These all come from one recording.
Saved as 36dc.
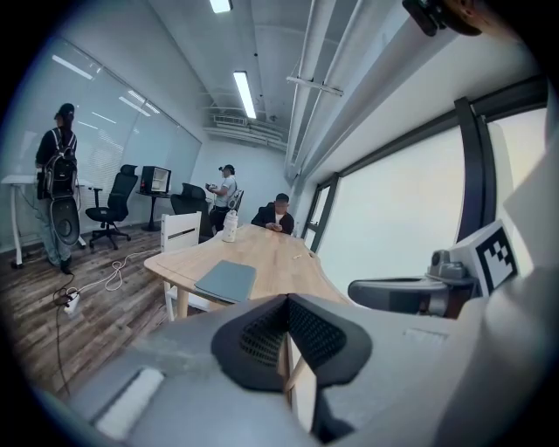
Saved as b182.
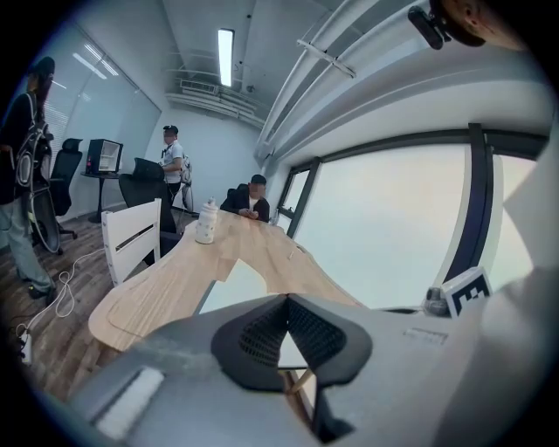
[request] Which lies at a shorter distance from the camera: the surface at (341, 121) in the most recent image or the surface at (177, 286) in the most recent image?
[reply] The surface at (177, 286) in the most recent image is closest.
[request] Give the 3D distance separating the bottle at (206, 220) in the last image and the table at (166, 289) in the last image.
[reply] Around 0.31 meters, point to point.
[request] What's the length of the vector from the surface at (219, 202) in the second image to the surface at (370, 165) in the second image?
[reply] approx 3.16 meters
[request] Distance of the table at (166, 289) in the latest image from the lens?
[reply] Maybe 0.23 meters.
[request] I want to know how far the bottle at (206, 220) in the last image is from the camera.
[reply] It's roughly 0.49 meters from the lens.
